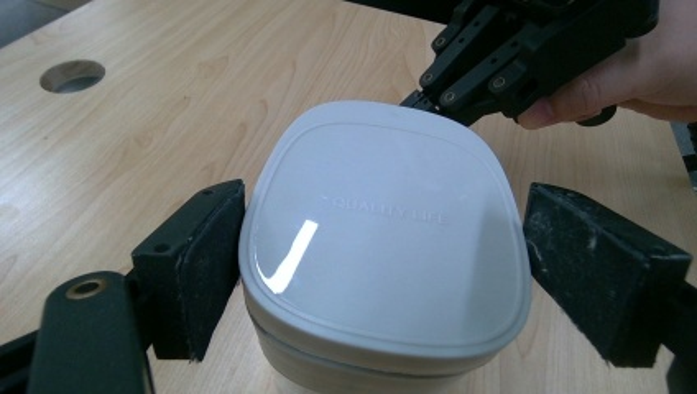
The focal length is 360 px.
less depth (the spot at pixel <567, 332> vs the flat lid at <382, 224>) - The flat lid at <382, 224>
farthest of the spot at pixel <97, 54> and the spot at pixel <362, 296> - The spot at pixel <97, 54>
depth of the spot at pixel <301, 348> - 7.7cm
